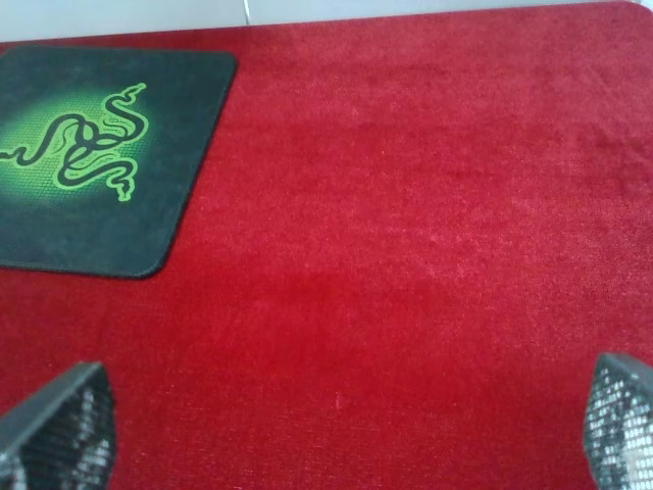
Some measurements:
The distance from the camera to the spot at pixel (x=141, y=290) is 445 mm.
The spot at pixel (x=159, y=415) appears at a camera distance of 383 mm.
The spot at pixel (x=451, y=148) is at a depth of 514 mm.
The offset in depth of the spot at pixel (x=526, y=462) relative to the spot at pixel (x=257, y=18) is -312 mm.
